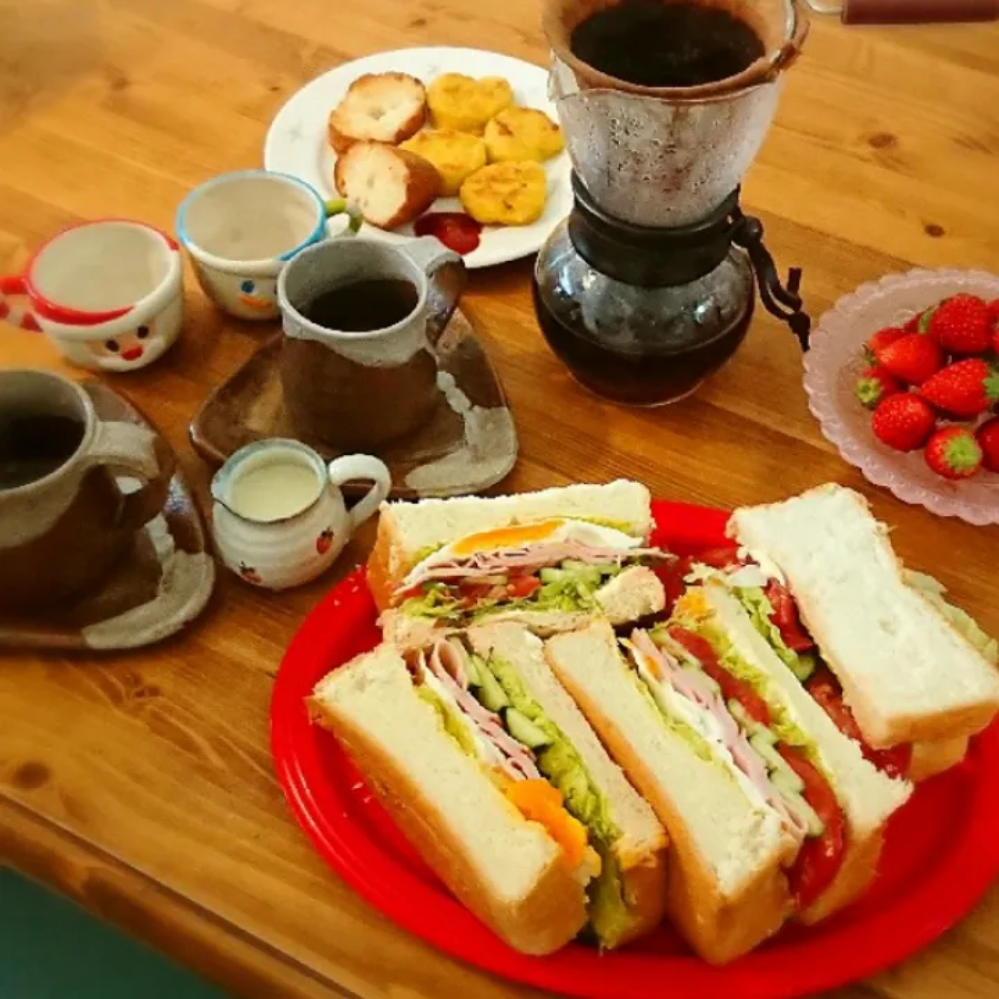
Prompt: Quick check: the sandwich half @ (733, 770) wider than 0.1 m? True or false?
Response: False.

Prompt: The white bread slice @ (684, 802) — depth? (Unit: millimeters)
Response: The range from the camera to the white bread slice @ (684, 802) is 620 mm.

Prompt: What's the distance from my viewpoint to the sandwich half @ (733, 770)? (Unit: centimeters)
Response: The sandwich half @ (733, 770) appears at a camera distance of 62.7 cm.

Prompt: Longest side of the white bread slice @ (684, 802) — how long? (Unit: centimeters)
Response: The true length of the white bread slice @ (684, 802), not its pixel size, is 11.4 cm.

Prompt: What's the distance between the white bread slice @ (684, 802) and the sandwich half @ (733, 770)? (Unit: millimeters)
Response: The distance from the white bread slice @ (684, 802) to the sandwich half @ (733, 770) is 20 mm.

